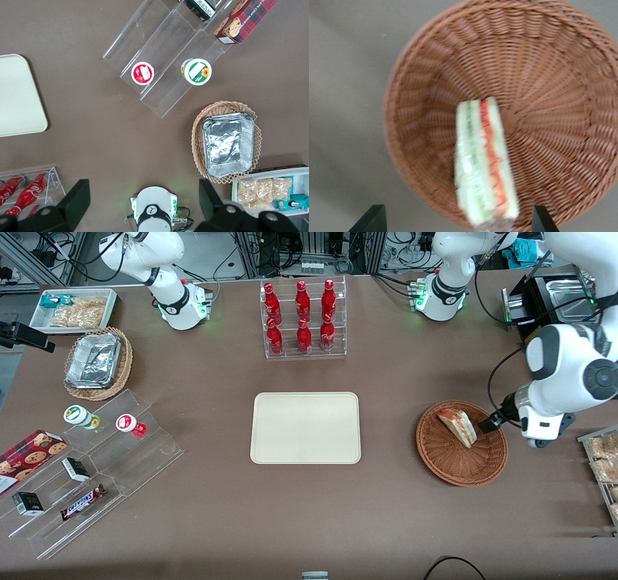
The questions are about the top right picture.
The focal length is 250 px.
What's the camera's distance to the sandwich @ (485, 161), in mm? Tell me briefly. About 264 millimetres from the camera.
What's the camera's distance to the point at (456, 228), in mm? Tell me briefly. About 395 millimetres from the camera.
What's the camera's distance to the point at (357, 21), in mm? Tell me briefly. About 339 millimetres from the camera.
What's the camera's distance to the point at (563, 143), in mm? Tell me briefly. About 325 millimetres from the camera.
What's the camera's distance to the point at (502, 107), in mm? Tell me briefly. About 325 millimetres from the camera.
